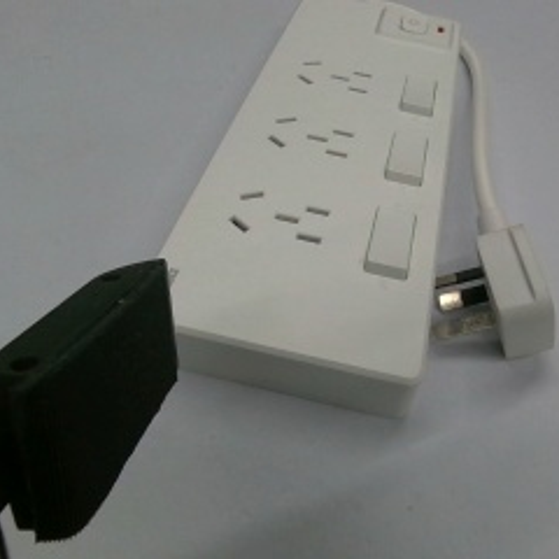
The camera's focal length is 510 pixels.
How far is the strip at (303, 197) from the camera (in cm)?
17.7
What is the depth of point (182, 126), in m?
0.227
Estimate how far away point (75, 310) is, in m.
0.077
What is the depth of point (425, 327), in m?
0.150
